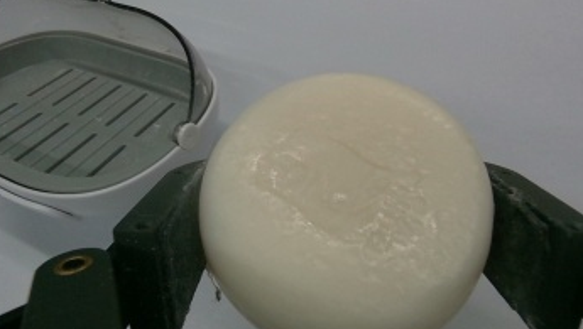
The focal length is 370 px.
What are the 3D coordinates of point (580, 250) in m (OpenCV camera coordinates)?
(0.053, 0.016, 0.064)

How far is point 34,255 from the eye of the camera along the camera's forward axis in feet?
0.570

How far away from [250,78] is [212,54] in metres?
0.034

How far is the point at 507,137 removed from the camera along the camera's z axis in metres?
0.167

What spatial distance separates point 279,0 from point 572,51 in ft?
0.563

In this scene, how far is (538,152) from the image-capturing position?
0.161 metres

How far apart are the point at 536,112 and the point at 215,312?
173 mm

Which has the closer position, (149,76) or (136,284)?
(136,284)

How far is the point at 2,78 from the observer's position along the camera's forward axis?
18.3 cm

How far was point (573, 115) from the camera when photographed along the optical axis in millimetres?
167

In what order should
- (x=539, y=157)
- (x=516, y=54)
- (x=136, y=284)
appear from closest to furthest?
1. (x=136, y=284)
2. (x=539, y=157)
3. (x=516, y=54)

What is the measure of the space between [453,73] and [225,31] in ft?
0.456

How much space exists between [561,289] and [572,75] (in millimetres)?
159

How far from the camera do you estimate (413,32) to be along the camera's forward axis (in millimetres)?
209

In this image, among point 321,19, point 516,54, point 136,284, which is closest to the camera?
point 136,284

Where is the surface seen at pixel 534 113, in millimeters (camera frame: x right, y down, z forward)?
(118, -24, 171)

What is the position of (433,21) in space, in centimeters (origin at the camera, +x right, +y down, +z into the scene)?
(8.3, -8.4, 21.1)

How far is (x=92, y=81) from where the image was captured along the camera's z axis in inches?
7.05

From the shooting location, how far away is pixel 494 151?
165 millimetres

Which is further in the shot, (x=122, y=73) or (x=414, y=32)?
(x=414, y=32)

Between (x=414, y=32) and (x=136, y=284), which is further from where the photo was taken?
(x=414, y=32)

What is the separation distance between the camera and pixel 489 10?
8.20 inches

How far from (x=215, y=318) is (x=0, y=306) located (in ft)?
0.319
